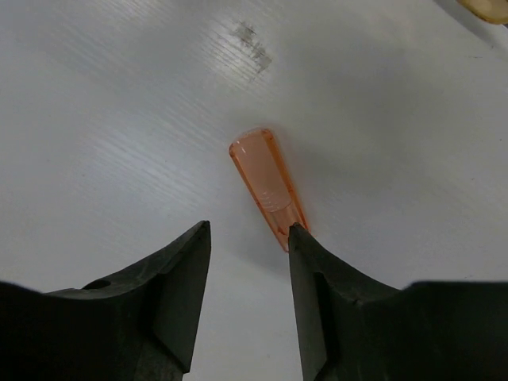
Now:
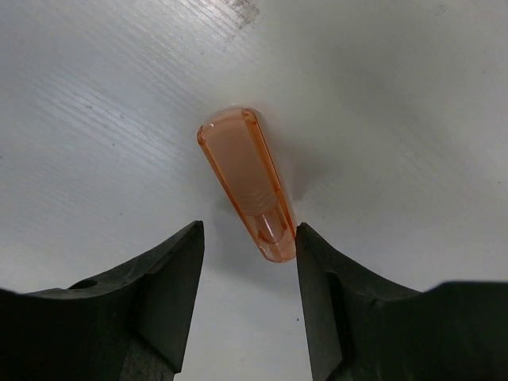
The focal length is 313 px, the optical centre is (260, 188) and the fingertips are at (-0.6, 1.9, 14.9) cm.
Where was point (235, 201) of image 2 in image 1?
[258, 200]
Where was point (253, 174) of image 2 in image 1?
[271, 178]
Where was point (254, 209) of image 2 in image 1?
[273, 206]
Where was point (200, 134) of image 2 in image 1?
[231, 149]
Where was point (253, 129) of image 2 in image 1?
[271, 143]
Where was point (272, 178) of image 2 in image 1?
[287, 182]
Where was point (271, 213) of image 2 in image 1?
[287, 210]
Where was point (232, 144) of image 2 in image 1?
[255, 155]
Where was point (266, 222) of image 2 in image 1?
[283, 218]
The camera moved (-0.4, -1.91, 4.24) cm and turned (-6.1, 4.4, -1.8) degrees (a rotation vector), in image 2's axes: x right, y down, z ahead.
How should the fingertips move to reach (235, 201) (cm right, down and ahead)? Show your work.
In image 1: (258, 200)
Lens distortion: small
Without the rotation = (258, 200) rotated by (6.1, -4.4, 1.8) degrees = (234, 166)
Shift in y = 166 - 201 = -35 px
Pixels from centre = 166 - 188 = -22 px
Depth = (focal length * move down - pixels from centre * move ahead) / shift = (313 * (-1.91) - (-22) * 4.24) / (-35) = (-597.83 - (-93.28)) / (-35) = -504.55 / (-35) = 14.4 cm
Right of the camera = (x - centre x) * depth / focal length = (235 - 260) * 14.4 / 313 = -1.2 cm
Down from the camera = (y - centre y) * depth / focal length = (201 - 188) * 14.4 / 313 = 0.6 cm
From the fingertips = (right, down, depth) - fingertips = (-1.2, 0.6, 14.4) - (-0.6, 1.9, 14.9) = (-0.6, -1.3, -0.5) cm
Between the fingers? maybe
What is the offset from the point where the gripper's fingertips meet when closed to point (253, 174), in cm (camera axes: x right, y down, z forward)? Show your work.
In image 1: (271, 178)
Lens distortion: small
Without the rotation = (271, 178) rotated by (6.1, -4.4, 1.8) degrees = (248, 144)
Shift in y = 144 - 174 = -30 px
Pixels from centre = 144 - 188 = -44 px
Depth = (focal length * move down - pixels from centre * move ahead) / shift = (313 * (-1.91) - (-44) * 4.24) / (-30) = (-597.83 - (-186.56)) / (-30) = -411.27 / (-30) = 13.7 cm
Right of the camera = (x - centre x) * depth / focal length = (253 - 260) * 13.7 / 313 = -0.3 cm
Down from the camera = (y - centre y) * depth / focal length = (174 - 188) * 13.7 / 313 = -0.6 cm
From the fingertips = (right, down, depth) - fingertips = (-0.3, -0.6, 13.7) - (-0.6, 1.9, 14.9) = (0.3, -2.5, -1.2) cm
Between the fingers? no
